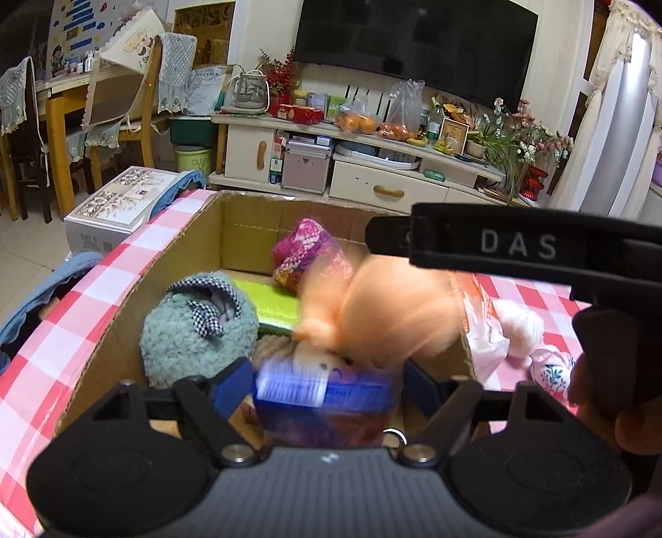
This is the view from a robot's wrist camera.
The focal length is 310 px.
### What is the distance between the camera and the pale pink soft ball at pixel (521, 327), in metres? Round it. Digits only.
0.29

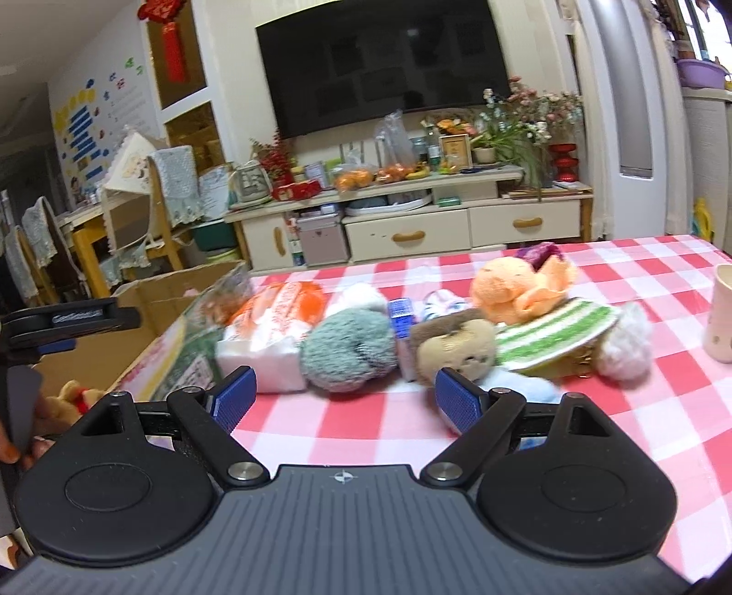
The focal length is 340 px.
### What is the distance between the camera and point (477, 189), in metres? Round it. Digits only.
1.35

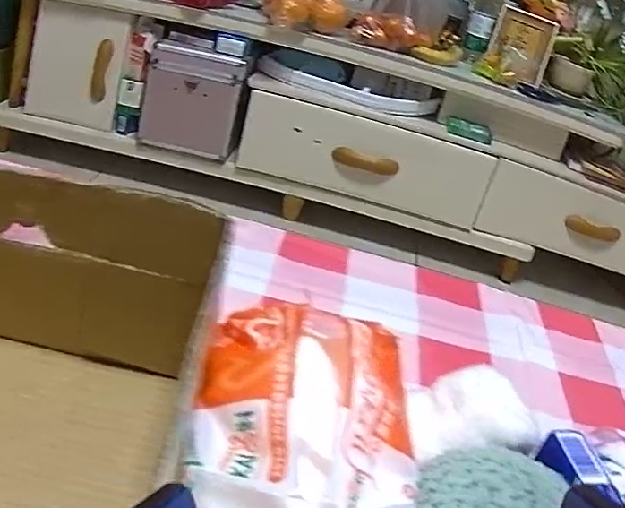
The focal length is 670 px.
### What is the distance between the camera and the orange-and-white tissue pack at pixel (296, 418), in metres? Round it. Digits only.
0.24

